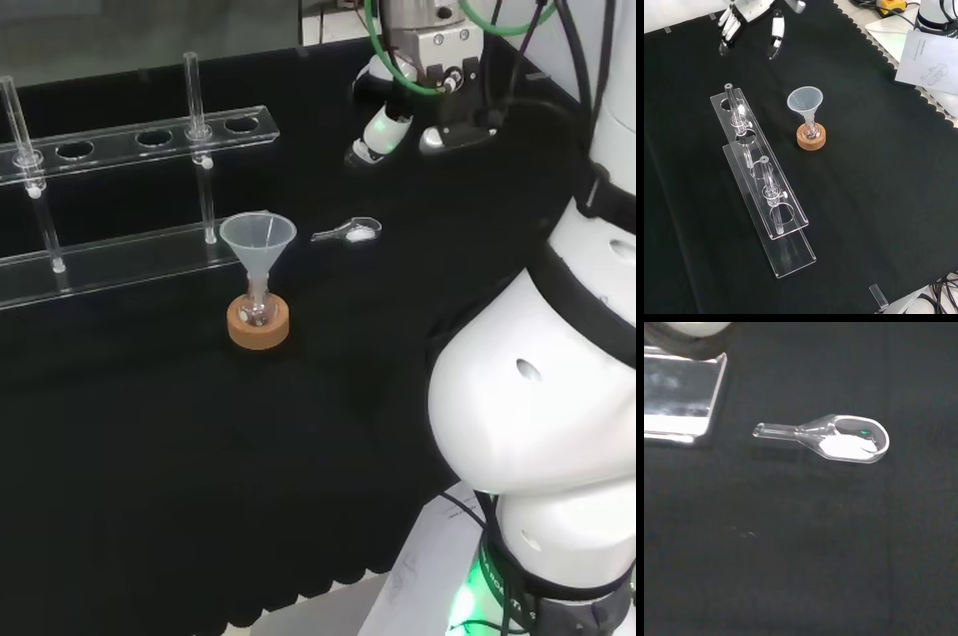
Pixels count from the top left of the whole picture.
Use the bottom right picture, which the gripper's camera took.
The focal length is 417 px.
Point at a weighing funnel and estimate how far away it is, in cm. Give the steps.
Pixel: (834, 438)
Opposite edges: (754, 429), (888, 442)
Size in pixels = sqrt((888 - 754)**2 + (442 - 429)**2) = 135 px
Actual size ~ 11.0 cm
Depth = focal length * actual size / size in pixels = 417 * 11.0 / 135 = 34.0 cm
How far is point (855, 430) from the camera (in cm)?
32.8
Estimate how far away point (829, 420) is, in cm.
32.3
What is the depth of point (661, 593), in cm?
27.5
